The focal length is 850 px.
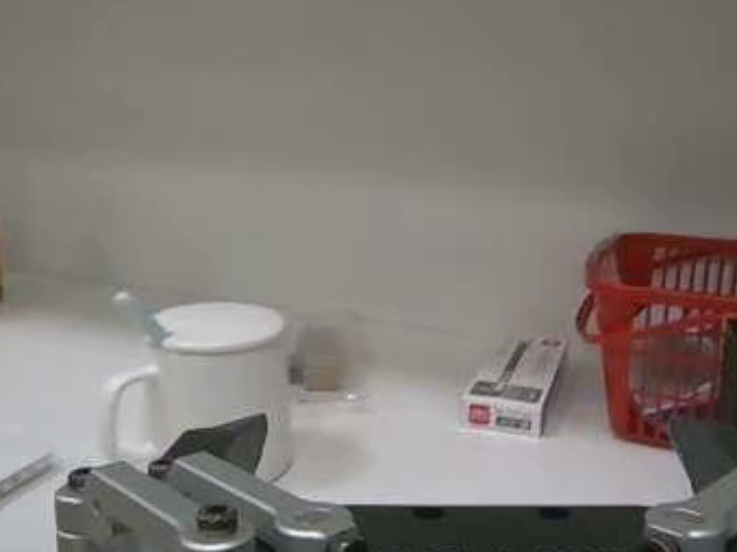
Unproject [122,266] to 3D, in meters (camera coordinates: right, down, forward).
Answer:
(-0.265, -0.011, 0.946)

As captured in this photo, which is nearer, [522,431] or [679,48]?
[522,431]

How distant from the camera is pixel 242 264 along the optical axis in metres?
0.88

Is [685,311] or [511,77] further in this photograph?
[511,77]

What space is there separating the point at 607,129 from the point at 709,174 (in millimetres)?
90

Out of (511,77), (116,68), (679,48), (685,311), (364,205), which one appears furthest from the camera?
(116,68)

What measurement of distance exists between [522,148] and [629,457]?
287 mm

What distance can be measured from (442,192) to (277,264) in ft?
0.64

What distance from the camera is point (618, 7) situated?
66.6 cm

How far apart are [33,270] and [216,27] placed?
37.4 cm

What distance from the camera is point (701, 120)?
660 millimetres

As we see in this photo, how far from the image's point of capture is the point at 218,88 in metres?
0.84

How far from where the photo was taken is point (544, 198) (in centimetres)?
73.0

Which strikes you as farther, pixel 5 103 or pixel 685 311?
pixel 5 103

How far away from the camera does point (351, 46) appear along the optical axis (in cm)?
77.2

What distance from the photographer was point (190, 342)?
498 mm

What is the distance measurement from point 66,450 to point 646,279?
454 millimetres

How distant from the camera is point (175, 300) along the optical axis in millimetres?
891

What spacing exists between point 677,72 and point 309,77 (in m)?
0.33

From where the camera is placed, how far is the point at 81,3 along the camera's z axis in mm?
887

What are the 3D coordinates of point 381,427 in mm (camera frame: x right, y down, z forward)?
(10, 106, 608)

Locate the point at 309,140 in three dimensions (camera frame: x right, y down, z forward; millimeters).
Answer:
(-55, -130, 813)

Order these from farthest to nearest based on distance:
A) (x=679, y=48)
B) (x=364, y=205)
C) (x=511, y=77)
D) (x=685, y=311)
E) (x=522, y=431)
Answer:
(x=364, y=205) → (x=511, y=77) → (x=679, y=48) → (x=522, y=431) → (x=685, y=311)
